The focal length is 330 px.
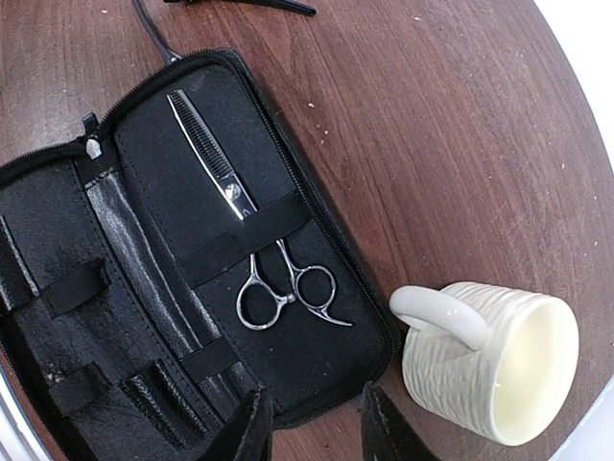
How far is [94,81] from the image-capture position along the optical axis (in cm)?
17.2

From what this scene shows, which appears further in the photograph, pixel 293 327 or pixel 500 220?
pixel 500 220

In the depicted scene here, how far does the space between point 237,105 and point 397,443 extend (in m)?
0.174

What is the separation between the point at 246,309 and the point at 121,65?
7.19 inches

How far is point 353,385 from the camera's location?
18.0 cm

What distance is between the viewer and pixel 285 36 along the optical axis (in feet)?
0.691

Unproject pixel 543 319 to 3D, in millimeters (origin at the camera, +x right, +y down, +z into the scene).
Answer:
(145, 57, 163)

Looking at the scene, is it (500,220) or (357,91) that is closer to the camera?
(357,91)

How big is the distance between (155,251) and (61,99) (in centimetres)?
13.1

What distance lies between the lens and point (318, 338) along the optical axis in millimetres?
177

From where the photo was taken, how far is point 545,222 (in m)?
0.265

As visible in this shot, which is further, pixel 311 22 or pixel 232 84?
pixel 311 22

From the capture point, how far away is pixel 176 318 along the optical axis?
16.7cm

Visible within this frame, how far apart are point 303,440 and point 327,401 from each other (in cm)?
4.1

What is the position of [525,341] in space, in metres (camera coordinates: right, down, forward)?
(0.149, 0.079, 0.184)

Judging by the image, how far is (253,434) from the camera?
0.071 metres

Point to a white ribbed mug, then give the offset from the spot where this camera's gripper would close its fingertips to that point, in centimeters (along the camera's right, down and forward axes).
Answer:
[494,360], offset (8.9, 1.1, 4.3)

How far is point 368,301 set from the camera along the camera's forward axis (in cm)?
18.0
